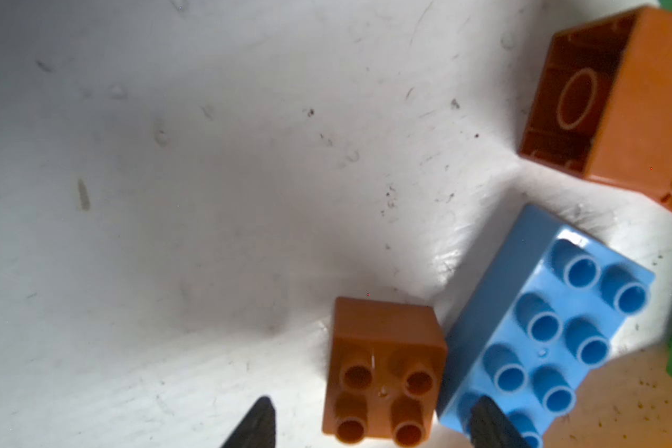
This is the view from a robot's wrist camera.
Query: Were the blue oblong brick at (547,319) swapped with the brown square brick at (382,368), would the blue oblong brick at (547,319) move toward the right side of the frame?
Result: No.
Query: If a robot misplaced the blue oblong brick at (547,319) onto the brown square brick at (382,368)'s location, which direction in the image fixes it, right or left?
Result: Right.
